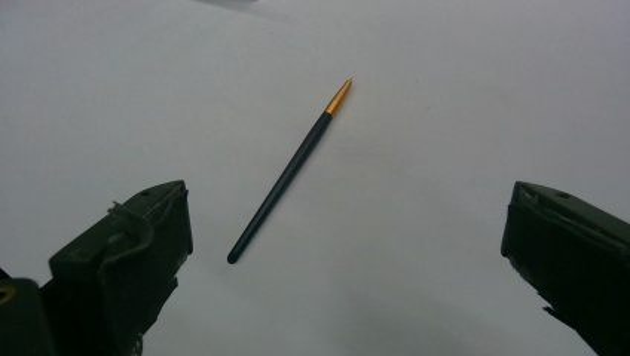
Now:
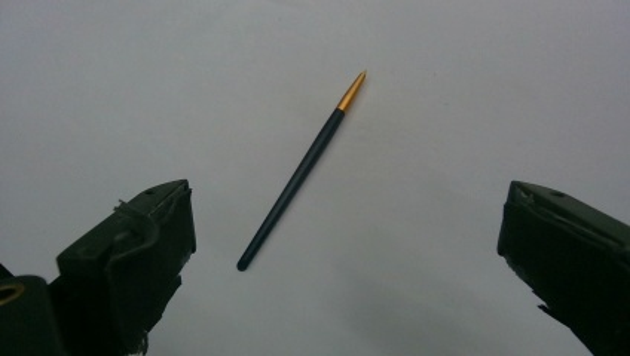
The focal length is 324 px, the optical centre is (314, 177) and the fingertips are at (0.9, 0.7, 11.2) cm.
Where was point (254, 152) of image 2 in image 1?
[246, 153]
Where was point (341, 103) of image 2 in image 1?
[328, 107]
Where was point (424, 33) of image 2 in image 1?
[407, 44]
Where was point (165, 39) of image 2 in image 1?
[162, 51]
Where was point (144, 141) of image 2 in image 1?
[140, 145]
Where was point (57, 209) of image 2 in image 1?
[53, 212]
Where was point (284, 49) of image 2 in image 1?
[275, 60]
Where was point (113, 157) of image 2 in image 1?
[109, 161]
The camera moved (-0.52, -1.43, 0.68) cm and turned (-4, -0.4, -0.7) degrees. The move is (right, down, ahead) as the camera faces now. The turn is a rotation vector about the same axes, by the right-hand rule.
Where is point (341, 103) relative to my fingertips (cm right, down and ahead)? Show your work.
In image 1: (328, 107)
Lens distortion: small
Corrected for the turn = (328, 107) rotated by (4, 0.4, 0.7) degrees = (332, 83)
Shift in y = 83 - 103 = -20 px
Pixels from centre = 83 - 177 = -94 px
Depth = (focal length * move down - pixels from centre * move ahead) / shift = (324 * (-1.43) - (-94) * 0.68) / (-20) = (-463.32 - (-63.92)) / (-20) = -399.4 / (-20) = 20.0 cm
Right of the camera = (x - centre x) * depth / focal length = (341 - 314) * 20.0 / 324 = 1.7 cm
Down from the camera = (y - centre y) * depth / focal length = (103 - 177) * 20.0 / 324 = -4.6 cm
Offset = (right, down, depth) - fingertips = (1.7, -4.6, 20.0) - (0.9, 0.7, 11.2) = (0.8, -5.3, 8.8) cm
Between the fingers? no
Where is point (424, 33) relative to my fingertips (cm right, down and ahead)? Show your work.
In image 1: (407, 44)
Lens distortion: small
Corrected for the turn = (407, 44) rotated by (4, 0.4, 0.7) degrees = (414, 18)
Shift in y = 18 - 33 = -15 px
Pixels from centre = 18 - 177 = -159 px
Depth = (focal length * move down - pixels from centre * move ahead) / shift = (324 * (-1.43) - (-159) * 0.68) / (-15) = (-463.32 - (-108.12)) / (-15) = -355.2 / (-15) = 23.7 cm
Right of the camera: about 8.1 cm
Down from the camera: about -10.7 cm
Offset = (right, down, depth) - fingertips = (8.1, -10.7, 23.7) - (0.9, 0.7, 11.2) = (7.2, -11.4, 12.5) cm
Between the fingers? no
